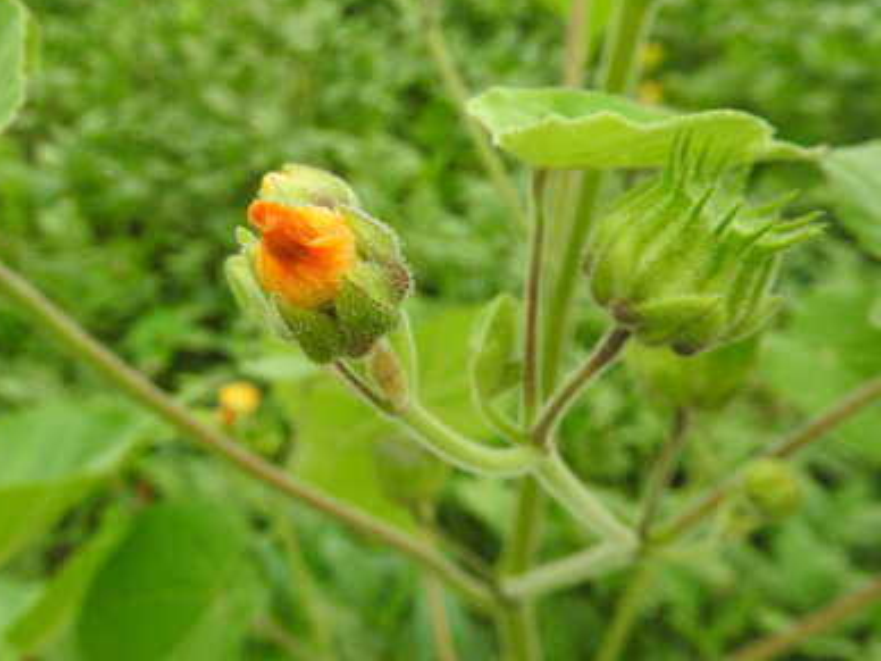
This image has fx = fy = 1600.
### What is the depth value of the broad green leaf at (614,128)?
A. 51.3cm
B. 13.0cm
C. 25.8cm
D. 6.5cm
B

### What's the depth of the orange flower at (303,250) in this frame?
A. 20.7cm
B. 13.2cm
B

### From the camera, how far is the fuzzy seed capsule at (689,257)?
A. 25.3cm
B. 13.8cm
B

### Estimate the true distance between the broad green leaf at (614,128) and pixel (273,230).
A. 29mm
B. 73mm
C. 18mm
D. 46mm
A

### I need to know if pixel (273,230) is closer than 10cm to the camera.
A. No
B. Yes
A

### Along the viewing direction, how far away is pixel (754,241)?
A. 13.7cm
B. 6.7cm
A

